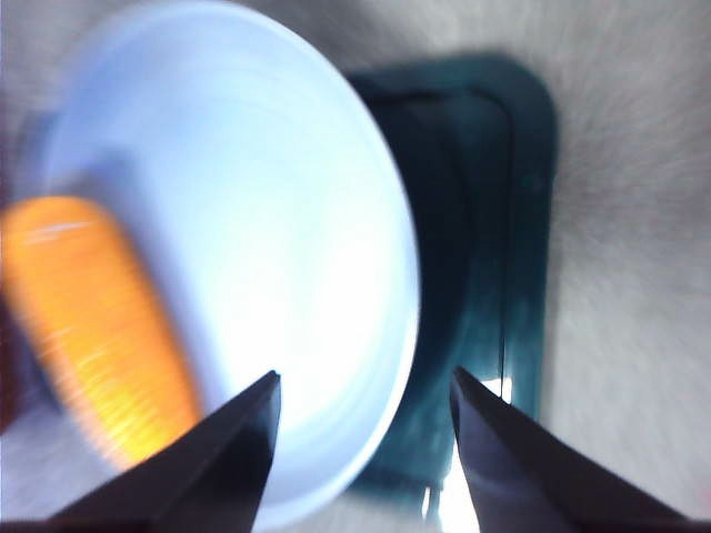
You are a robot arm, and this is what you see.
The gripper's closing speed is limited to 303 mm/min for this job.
Distance of the bumpy orange-yellow corn @ (94, 322) relative to the spot at (128, 48)? Tell me briefly.

It comes to 108 mm.

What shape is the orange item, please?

Long with a rounded end

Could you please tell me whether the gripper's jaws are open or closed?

The gripper's jaws are open, with a gap between them.

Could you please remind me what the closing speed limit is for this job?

The closing speed limit is 303 mm/min.

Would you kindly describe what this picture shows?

A blurry close-up shows a pale plate and a long orange object with a dark tray beneath, on a grey surface, with two black gripper fingers at the bottom edge.

Estimate, in the real 3D scene, the distance from the spot at (259, 297) to the light-blue plate @ (278, 221). Tell me briefly.

Around 33 mm, point to point.

Is the camera closer to the spot at (3, 59) than to the light-blue plate @ (278, 221)? Yes or no?

no

Which is nearer to us in this shot, the spot at (571, 148) or the spot at (179, 188)? Tell me briefly.

That would be the spot at (571, 148).

